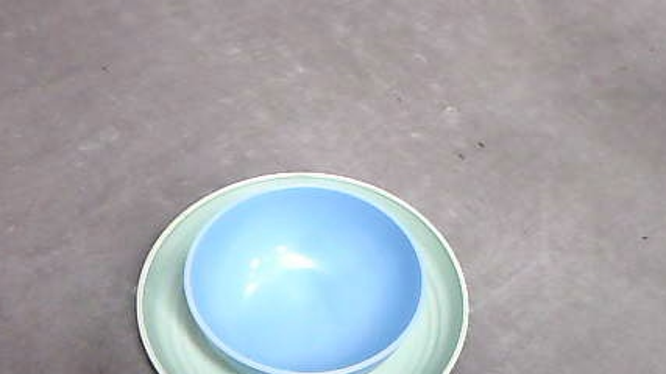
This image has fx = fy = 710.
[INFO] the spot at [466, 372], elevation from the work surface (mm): 0
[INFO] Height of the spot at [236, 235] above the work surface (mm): 31
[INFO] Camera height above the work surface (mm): 385
